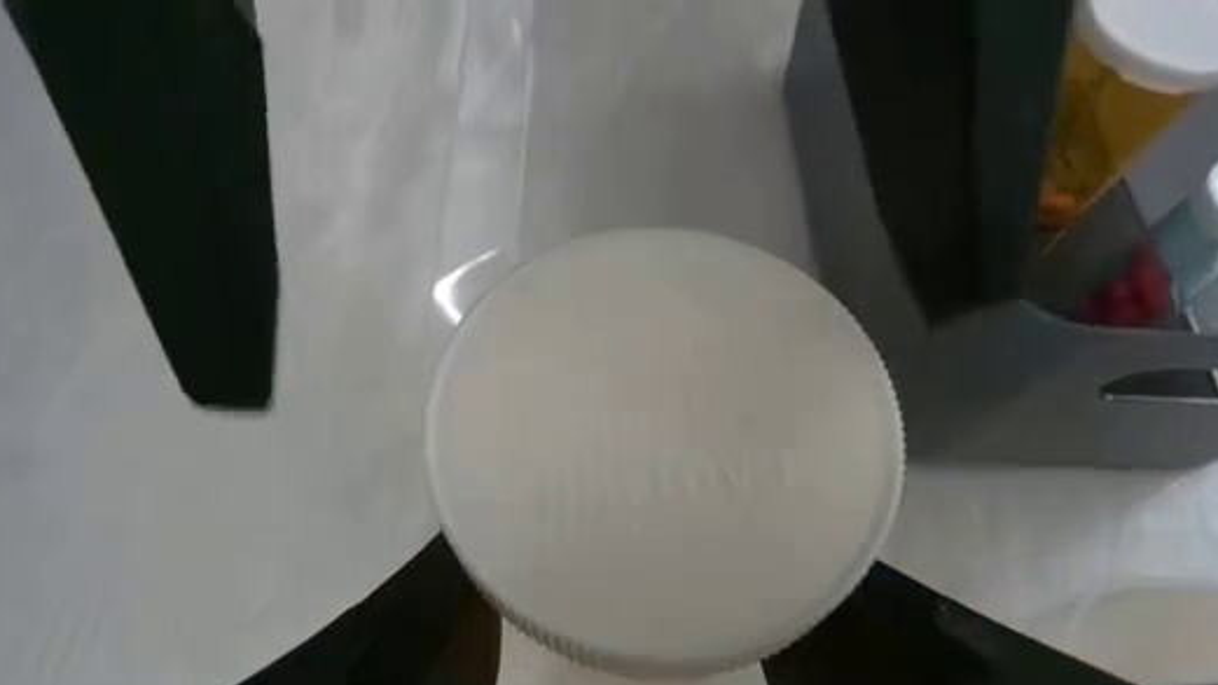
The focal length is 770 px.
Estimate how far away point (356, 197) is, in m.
0.259
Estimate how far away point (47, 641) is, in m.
0.188
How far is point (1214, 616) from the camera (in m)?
0.208
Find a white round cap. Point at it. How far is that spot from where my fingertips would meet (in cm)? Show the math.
Where the fingertips would meet: at (640, 547), depth ≈ 10.9 cm
White round cap: at (667, 431), depth ≈ 7.0 cm
Ahead = object depth - fingertip depth = 7.0 - 10.9 = -3.9 cm
Right of the fingertips ≈ -0.1 cm
Down from the fingertips ≈ -1.7 cm
Distance = √(ahead² + right² + down²) = √((-3.9)² + (-0.1)² + (-1.7)²) = 4.3 cm
